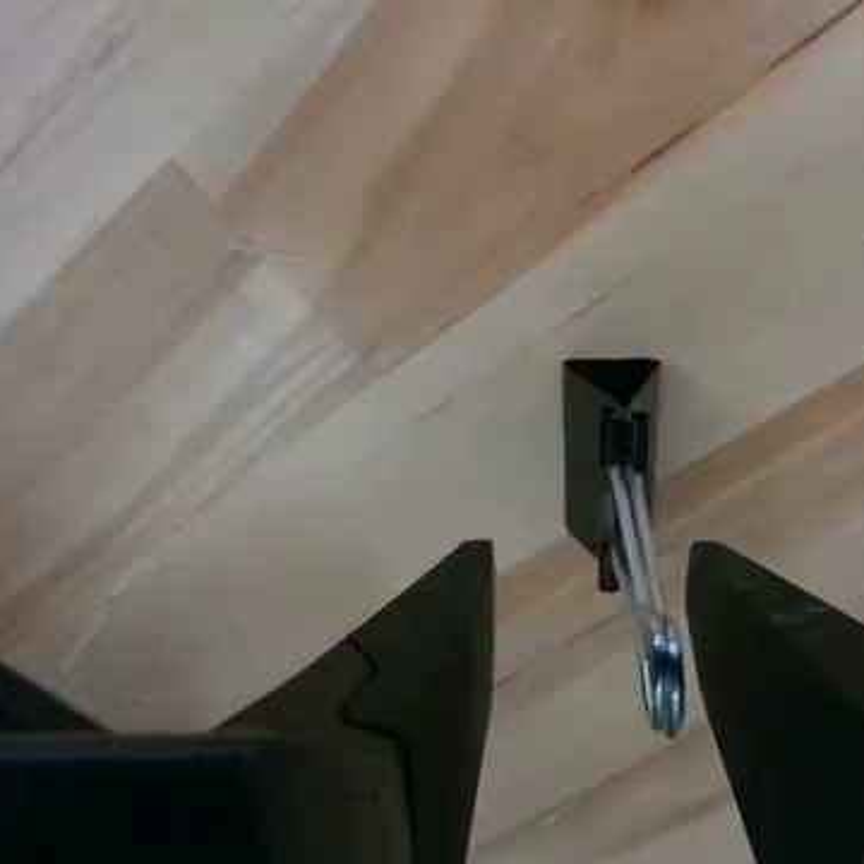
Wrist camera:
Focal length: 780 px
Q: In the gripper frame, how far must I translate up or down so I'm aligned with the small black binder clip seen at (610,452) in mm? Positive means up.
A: 22
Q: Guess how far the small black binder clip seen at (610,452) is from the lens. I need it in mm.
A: 95
